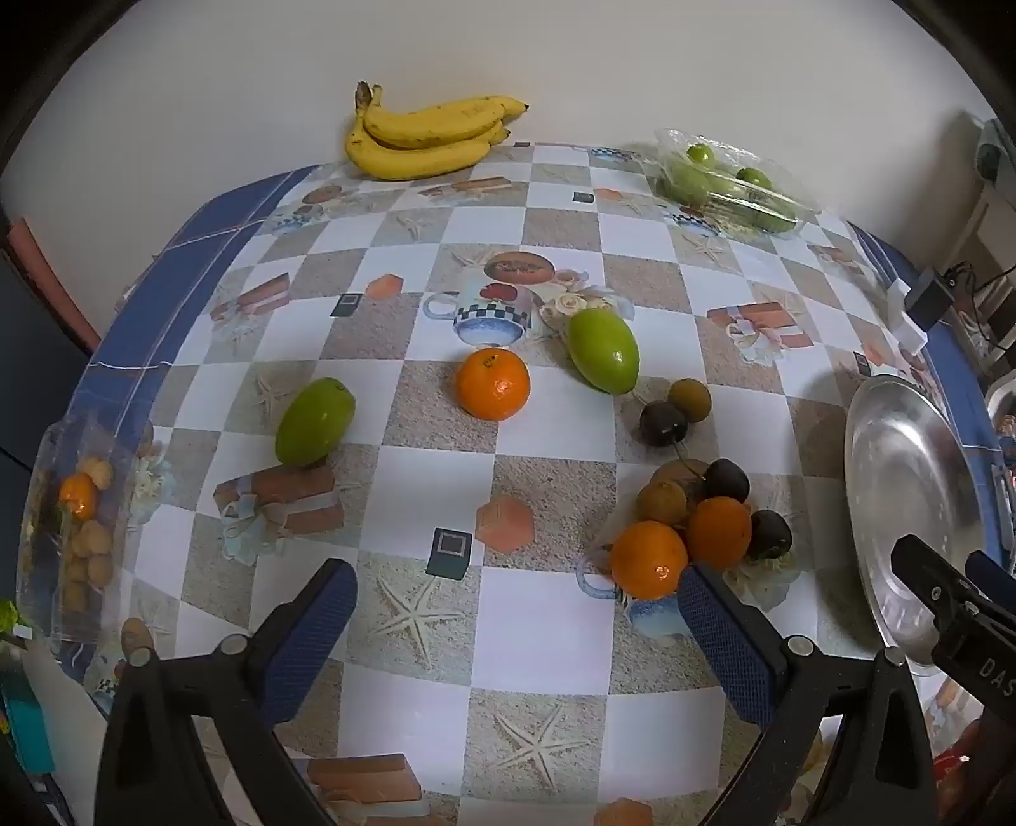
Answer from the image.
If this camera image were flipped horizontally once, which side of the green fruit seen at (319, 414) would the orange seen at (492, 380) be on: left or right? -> Left
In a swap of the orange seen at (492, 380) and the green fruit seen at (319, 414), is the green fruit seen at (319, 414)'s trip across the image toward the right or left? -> Right
